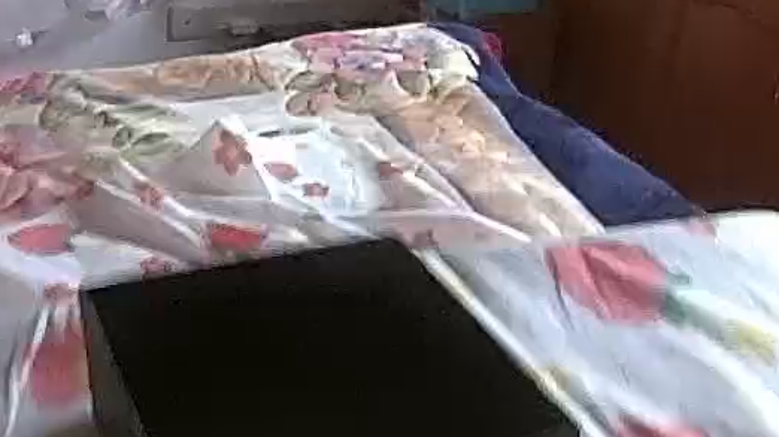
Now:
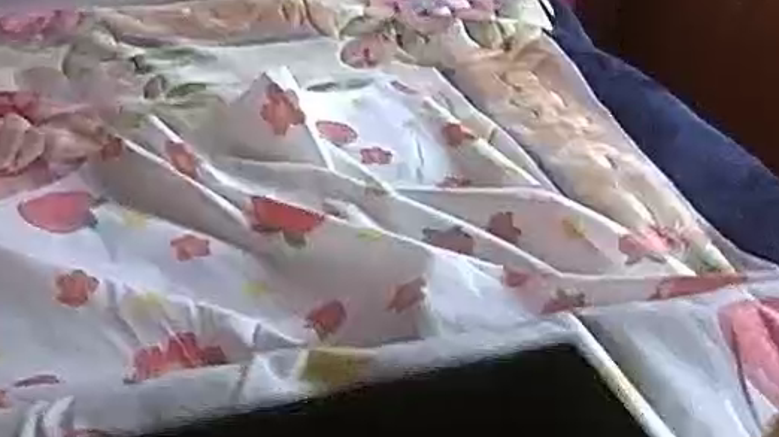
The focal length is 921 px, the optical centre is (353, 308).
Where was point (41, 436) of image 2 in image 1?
[52, 322]
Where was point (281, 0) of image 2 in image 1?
[232, 60]
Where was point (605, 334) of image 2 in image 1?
[451, 260]
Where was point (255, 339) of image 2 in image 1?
hidden
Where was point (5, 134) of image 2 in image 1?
out of view
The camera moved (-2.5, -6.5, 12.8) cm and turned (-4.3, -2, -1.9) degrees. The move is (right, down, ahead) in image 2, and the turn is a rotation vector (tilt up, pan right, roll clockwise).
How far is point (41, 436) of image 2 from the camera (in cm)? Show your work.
Match in image 1: (52, 322)
Lens distortion: too large to triangulate
Depth by eye ~ 25.8 cm
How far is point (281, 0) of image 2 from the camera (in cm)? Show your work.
Match in image 1: (232, 60)
Lens distortion: too large to triangulate
Depth by eye ~ 122.6 cm
